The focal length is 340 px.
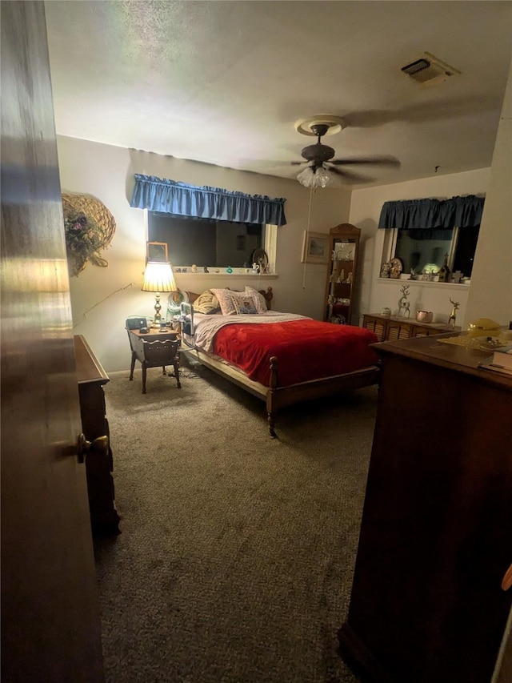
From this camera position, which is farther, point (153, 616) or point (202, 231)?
point (202, 231)

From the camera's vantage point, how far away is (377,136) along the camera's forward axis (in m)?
3.04

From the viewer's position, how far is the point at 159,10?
5.20 ft

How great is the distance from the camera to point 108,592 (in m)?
1.41

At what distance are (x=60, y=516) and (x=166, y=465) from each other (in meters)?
1.81

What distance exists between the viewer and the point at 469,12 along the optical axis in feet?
5.07

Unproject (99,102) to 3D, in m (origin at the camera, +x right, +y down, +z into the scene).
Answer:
(-1.17, -1.79, 2.55)

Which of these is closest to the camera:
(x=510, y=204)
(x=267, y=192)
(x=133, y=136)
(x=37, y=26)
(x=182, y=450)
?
(x=37, y=26)

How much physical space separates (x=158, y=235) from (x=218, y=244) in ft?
2.63

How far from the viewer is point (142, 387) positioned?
11.8 ft

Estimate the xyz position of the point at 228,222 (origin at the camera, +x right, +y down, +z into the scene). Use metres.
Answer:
(-0.37, -1.59, 4.58)

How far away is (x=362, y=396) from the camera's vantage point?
3658 millimetres

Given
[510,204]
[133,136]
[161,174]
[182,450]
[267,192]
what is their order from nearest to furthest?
1. [510,204]
2. [182,450]
3. [133,136]
4. [161,174]
5. [267,192]

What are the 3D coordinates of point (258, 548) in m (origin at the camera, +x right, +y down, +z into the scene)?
(0.01, 1.01, 1.66)

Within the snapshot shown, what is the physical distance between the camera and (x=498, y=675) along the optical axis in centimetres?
67

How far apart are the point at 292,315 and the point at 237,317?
2.38ft

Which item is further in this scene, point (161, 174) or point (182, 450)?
point (161, 174)

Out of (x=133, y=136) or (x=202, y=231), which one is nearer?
(x=133, y=136)

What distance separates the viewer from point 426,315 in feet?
14.1

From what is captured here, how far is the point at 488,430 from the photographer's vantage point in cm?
78

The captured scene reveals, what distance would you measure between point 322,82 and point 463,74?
0.82 metres

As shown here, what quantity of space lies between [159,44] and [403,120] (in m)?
1.89

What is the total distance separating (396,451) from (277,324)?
2677 mm
